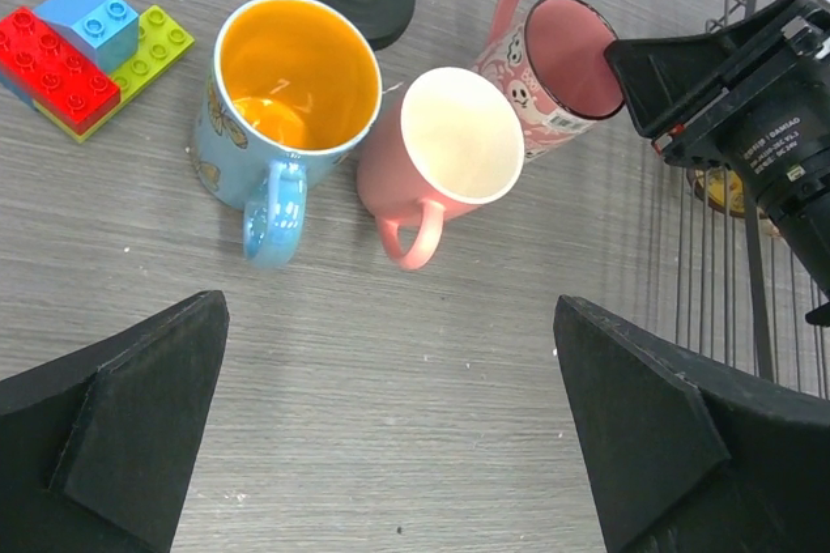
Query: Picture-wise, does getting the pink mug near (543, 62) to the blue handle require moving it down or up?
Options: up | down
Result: down
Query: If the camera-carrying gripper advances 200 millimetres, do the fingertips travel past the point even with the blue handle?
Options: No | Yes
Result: Yes
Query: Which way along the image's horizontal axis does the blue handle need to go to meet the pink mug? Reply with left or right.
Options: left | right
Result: right
